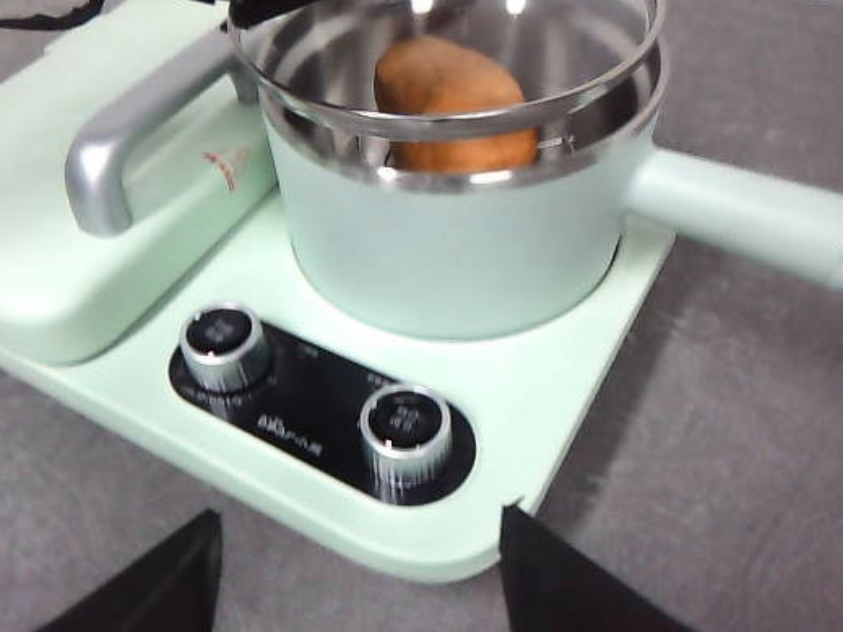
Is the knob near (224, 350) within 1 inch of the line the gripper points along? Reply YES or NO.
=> NO
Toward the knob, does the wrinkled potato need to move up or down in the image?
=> down
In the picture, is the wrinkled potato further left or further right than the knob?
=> right
